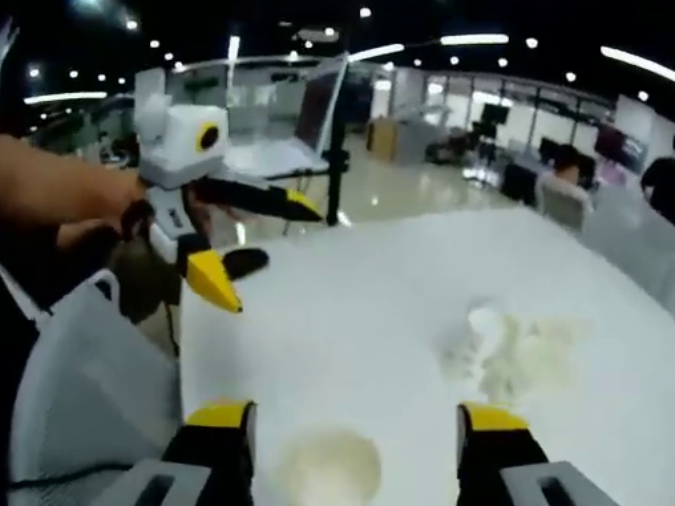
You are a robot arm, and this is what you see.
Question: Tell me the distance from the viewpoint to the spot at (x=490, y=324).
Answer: Approx. 28.2 centimeters

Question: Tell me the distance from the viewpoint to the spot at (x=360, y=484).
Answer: Approx. 13.2 centimeters

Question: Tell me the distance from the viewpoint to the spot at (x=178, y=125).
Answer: Approx. 18.8 centimeters

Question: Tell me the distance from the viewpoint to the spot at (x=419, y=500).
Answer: Approx. 17.9 centimeters

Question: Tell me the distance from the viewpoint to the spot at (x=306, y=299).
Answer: Approx. 43.9 centimeters

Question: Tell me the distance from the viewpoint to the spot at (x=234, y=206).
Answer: Approx. 28.3 centimeters

